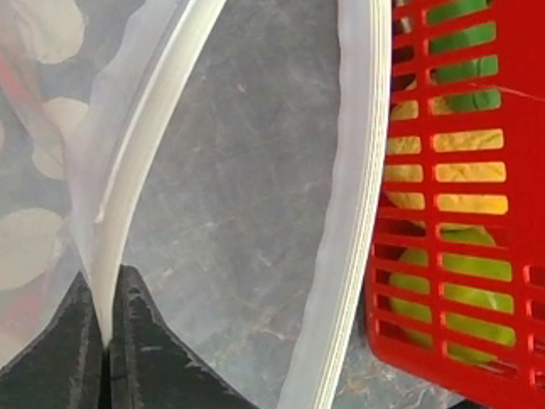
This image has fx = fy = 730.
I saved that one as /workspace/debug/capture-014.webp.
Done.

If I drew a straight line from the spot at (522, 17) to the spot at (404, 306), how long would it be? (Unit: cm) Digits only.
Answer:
16.0
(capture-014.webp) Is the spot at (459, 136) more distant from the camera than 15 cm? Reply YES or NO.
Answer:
YES
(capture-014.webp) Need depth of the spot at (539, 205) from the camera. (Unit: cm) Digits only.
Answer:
33.7
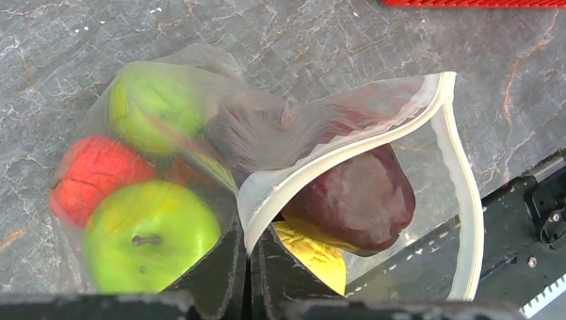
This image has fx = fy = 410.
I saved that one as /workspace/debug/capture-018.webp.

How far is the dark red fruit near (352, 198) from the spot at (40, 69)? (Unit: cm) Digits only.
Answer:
25.3
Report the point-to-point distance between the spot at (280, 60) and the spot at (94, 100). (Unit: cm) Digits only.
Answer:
16.2
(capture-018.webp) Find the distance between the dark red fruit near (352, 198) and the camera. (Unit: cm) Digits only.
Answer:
20.5
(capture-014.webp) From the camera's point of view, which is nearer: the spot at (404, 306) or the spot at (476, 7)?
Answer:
spot at (476, 7)
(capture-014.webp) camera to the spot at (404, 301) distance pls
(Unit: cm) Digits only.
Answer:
41.4
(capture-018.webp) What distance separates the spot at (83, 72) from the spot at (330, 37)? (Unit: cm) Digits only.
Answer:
22.1
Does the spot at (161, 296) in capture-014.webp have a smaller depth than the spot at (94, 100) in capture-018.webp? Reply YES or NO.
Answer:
NO
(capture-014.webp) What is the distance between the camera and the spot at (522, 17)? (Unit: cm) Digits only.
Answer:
33.7
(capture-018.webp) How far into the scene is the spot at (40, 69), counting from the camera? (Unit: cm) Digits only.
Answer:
29.7
